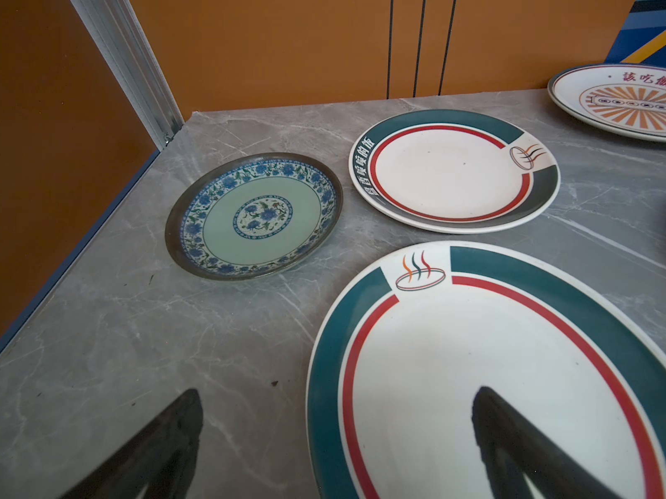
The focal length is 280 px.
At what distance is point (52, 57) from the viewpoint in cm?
28.4

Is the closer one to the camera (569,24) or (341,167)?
(341,167)

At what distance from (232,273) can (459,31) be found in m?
0.382

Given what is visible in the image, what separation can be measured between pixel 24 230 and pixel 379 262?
307 mm

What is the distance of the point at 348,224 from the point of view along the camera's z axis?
24.5 cm

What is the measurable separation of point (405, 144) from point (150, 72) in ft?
1.191

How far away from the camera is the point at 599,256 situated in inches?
7.83

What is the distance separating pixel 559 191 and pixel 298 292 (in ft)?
0.795

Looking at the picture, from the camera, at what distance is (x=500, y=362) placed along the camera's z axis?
163 millimetres

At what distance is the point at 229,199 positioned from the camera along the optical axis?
0.903 feet

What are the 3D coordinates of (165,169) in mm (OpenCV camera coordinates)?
(-196, -88, 329)

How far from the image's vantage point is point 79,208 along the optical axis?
0.297 metres

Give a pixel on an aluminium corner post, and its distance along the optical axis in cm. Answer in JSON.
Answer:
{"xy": [132, 69], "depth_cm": 37.2}

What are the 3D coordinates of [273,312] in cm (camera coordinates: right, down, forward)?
(-4.2, 4.1, 19.8)

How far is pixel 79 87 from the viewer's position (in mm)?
311

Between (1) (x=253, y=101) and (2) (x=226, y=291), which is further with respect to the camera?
(1) (x=253, y=101)

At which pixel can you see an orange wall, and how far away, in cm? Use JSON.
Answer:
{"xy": [294, 43], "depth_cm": 36.2}

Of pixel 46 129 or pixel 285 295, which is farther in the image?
pixel 46 129

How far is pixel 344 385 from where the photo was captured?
15.4 centimetres
